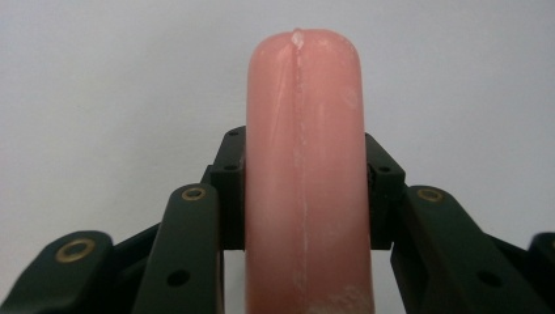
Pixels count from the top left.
> Please identify which of the smooth pink sausage at (304, 162) and the spot at (439, 161) is nearest the camera.
the smooth pink sausage at (304, 162)
> Please identify which of the spot at (498, 219) and the spot at (351, 59) is nearest the camera.
the spot at (351, 59)
> Please identify which of the spot at (443, 81) and the spot at (237, 195) is nearest the camera.
the spot at (237, 195)
> Please identify which of the spot at (467, 49) and the spot at (76, 127) is nearest the camera.
the spot at (76, 127)
> How far are the spot at (467, 49) and the smooth pink sausage at (304, 162) from each other? No need to be exact.
0.17 m
> How far do you reckon the spot at (443, 81) is from the spot at (439, 161)? No need to be exact.
0.05 m
